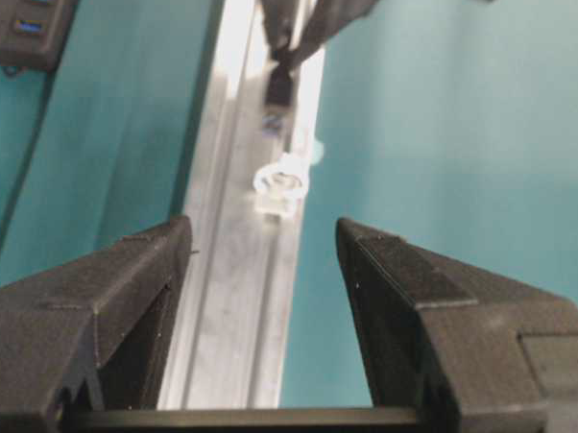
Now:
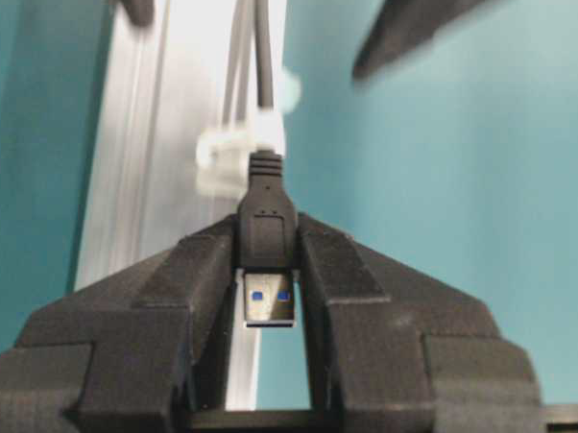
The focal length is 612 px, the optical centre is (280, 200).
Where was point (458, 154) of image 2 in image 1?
[432, 202]
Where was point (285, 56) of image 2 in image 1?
[316, 129]
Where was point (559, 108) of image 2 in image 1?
[505, 177]
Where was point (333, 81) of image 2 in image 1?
[348, 146]
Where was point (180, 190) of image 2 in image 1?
[243, 208]
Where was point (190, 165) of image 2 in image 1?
[251, 194]
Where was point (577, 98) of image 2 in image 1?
[518, 171]
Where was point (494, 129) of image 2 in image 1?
[458, 187]
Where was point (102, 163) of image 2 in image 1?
[193, 186]
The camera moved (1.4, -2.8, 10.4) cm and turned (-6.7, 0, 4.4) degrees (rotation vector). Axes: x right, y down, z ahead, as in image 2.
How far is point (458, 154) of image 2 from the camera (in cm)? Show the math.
Match in image 1: (432, 202)
Lens distortion: small
Without the rotation = (432, 202) rotated by (6.7, 0, -4.4) degrees = (430, 118)
Parallax in y = 118 - 154 = -36 px
Pixels from centre = 118 - 200 = -82 px
Depth = (focal length * move down - pixels from centre * move ahead) / parallax = (612 * (-2.8) - (-82) * 10.4) / (-36) = (-1713.6 - (-852.8)) / (-36) = -860.8 / (-36) = 23.9 cm
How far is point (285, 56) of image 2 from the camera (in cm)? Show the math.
Match in image 1: (316, 129)
Lens distortion: small
Without the rotation = (316, 129) rotated by (6.7, 0, -4.4) degrees = (308, 53)
Parallax in x = 308 - 285 = 23 px
Pixels from centre = 308 - 280 = 28 px
Depth = (focal length * move right - pixels from centre * move ahead) / parallax = (612 * 1.4 - 28 * 10.4) / 23 = (856.8 - 291.2) / 23 = 565.6 / 23 = 24.6 cm
